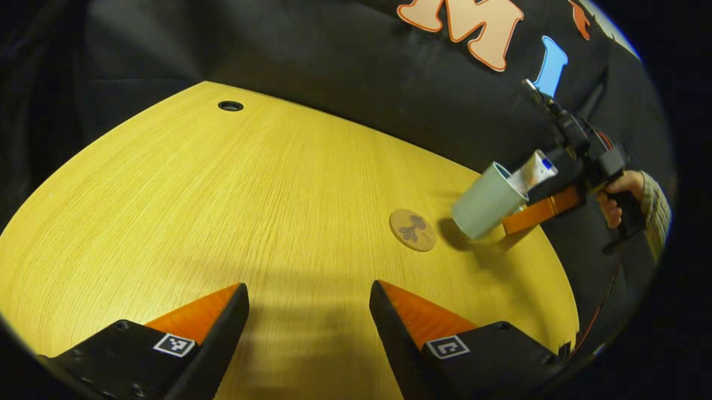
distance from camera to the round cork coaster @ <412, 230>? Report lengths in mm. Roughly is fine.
Approx. 343 millimeters.
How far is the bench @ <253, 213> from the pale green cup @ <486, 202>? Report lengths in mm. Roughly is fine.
Approx. 288 millimeters.
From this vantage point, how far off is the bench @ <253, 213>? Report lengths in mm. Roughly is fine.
Approx. 243 millimeters.
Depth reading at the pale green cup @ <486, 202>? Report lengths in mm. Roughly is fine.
Approx. 289 millimeters.
